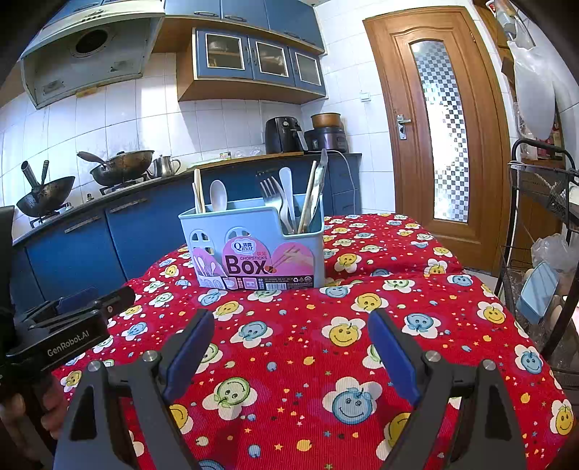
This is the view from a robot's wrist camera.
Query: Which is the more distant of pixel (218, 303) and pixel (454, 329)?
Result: pixel (218, 303)
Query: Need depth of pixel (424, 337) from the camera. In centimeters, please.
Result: 15.4 cm
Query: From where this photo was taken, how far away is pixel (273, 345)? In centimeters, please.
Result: 18.3 cm
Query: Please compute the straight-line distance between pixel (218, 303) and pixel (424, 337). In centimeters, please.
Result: 23.0 cm
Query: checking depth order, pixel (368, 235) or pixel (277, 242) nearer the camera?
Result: pixel (277, 242)
